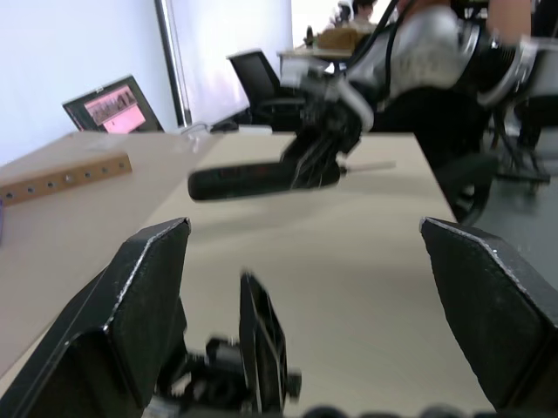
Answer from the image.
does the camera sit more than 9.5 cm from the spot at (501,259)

Nope.

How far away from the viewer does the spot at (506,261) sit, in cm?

7.0 cm.

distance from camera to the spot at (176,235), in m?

0.089 m.

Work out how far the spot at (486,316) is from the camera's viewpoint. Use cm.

7.2 cm.

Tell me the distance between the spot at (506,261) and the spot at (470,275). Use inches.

0.4 in.

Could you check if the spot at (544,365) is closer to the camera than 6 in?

Yep.

